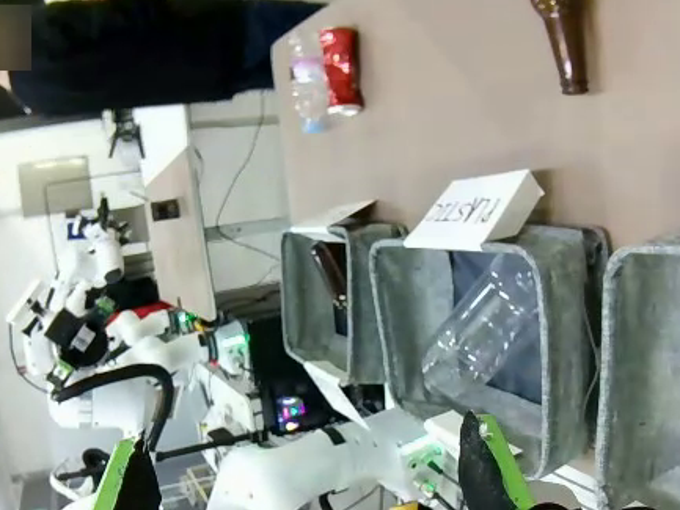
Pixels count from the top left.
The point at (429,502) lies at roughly 100.3 centimetres from the camera.
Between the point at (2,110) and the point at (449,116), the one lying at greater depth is the point at (2,110).
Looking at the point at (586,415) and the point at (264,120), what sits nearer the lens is the point at (586,415).
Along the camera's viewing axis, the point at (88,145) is 526.4 centimetres out.
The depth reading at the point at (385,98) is 78.5 centimetres.
